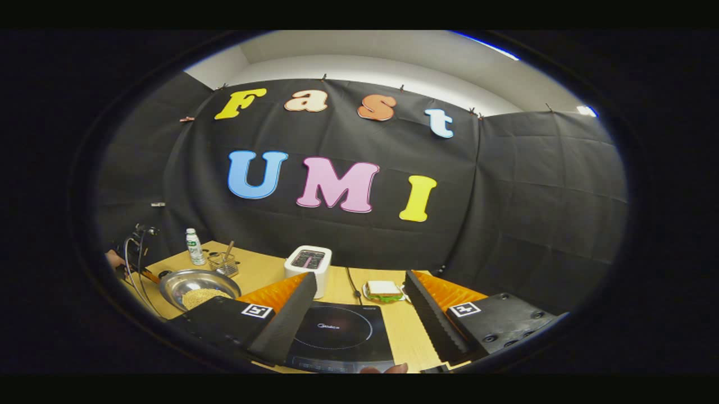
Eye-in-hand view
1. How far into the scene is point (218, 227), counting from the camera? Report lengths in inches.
approximately 28.6 in
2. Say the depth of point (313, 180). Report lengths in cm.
approximately 72.9 cm
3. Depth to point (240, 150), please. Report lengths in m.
approximately 0.675 m
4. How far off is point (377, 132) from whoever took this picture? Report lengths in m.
approximately 0.706 m
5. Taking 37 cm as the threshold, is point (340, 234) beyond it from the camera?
yes
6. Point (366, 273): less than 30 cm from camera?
no
